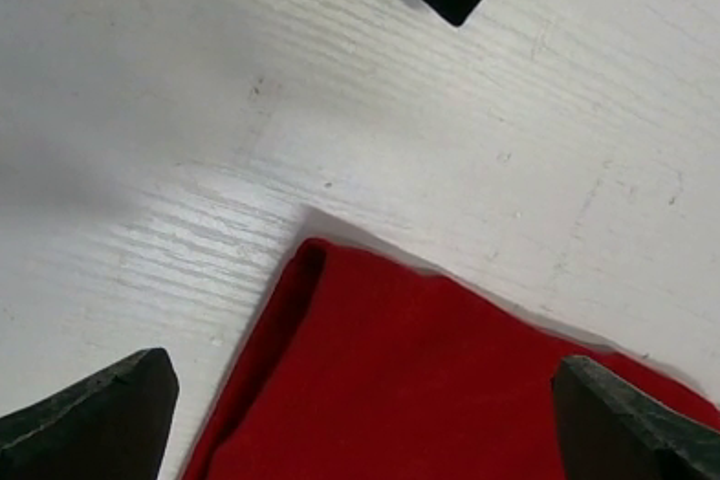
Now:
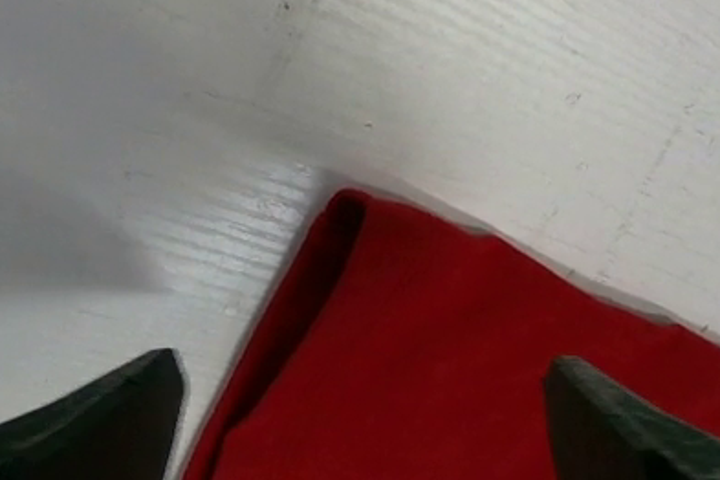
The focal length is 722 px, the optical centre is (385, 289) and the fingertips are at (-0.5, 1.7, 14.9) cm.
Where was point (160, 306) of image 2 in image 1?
[154, 338]
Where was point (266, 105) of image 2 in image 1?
[242, 169]
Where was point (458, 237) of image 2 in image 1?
[411, 276]
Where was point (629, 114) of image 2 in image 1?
[554, 169]
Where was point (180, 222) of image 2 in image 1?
[172, 266]
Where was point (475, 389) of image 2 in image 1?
[437, 411]
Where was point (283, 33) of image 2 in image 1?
[254, 112]
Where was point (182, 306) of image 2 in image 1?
[174, 339]
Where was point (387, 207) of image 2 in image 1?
[346, 251]
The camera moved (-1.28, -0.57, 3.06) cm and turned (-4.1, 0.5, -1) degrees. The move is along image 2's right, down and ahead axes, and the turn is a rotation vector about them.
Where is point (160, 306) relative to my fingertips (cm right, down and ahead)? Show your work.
Same point in image 1: (154, 338)
Lens distortion: small
With the camera's turn undone = (154, 338) rotated by (4.1, -0.5, 1) degrees = (147, 282)
Shift in y = 282 - 306 = -24 px
Pixels from centre = 282 - 289 = -7 px
Depth = (focal length * move down - pixels from centre * move ahead) / shift = (722 * (-0.57) - (-7) * 3.06) / (-24) = (-411.54 - (-21.42)) / (-24) = -390.12 / (-24) = 16.3 cm
Right of the camera = (x - centre x) * depth / focal length = (160 - 385) * 16.3 / 722 = -5.1 cm
Down from the camera = (y - centre y) * depth / focal length = (306 - 289) * 16.3 / 722 = 0.4 cm
Offset = (right, down, depth) - fingertips = (-5.1, 0.4, 16.3) - (-0.5, 1.7, 14.9) = (-4.6, -1.3, 1.4) cm
Between the fingers? no
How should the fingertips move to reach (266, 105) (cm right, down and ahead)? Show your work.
Same point in image 1: (242, 169)
Lens distortion: small
With the camera's turn undone = (242, 169) rotated by (4.1, -0.5, 1) degrees = (236, 112)
Shift in x = 236 - 266 = -30 px
Pixels from centre = 236 - 385 = -149 px
Depth = (focal length * move right - pixels from centre * move ahead) / shift = (722 * (-1.28) - (-149) * 3.06) / (-30) = (-924.16 - (-455.94)) / (-30) = -468.22 / (-30) = 15.6 cm
Right of the camera = (x - centre x) * depth / focal length = (266 - 385) * 15.6 / 722 = -2.6 cm
Down from the camera = (y - centre y) * depth / focal length = (105 - 289) * 15.6 / 722 = -4.0 cm
Offset = (right, down, depth) - fingertips = (-2.6, -4.0, 15.6) - (-0.5, 1.7, 14.9) = (-2.1, -5.7, 0.7) cm
Between the fingers? no
